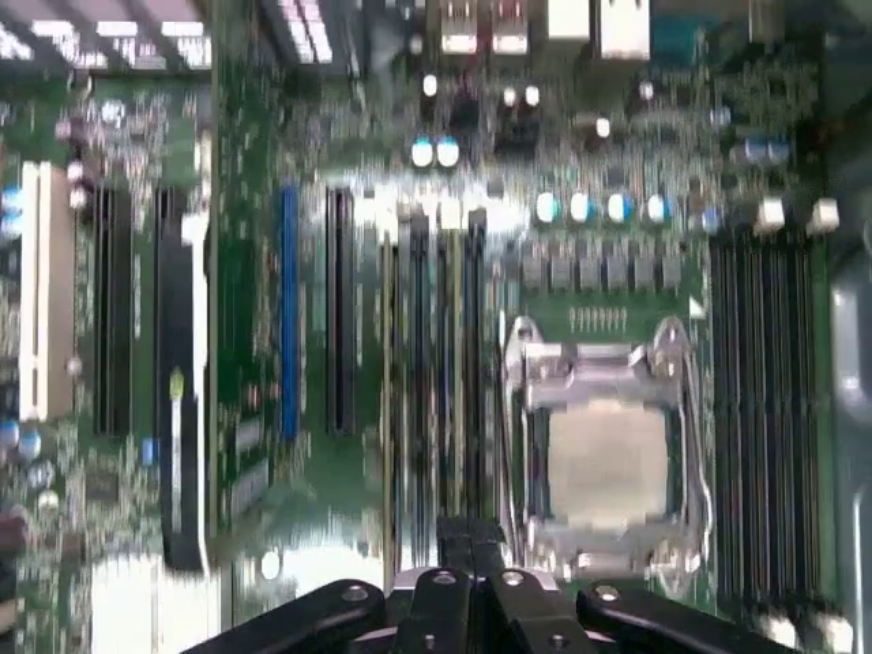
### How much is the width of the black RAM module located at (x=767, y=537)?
3.8 cm

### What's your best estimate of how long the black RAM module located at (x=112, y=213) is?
8.8 cm

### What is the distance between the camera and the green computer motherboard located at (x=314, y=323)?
19.7 cm

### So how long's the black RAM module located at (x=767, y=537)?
13.3 cm

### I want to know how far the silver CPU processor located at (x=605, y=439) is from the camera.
19.4 cm

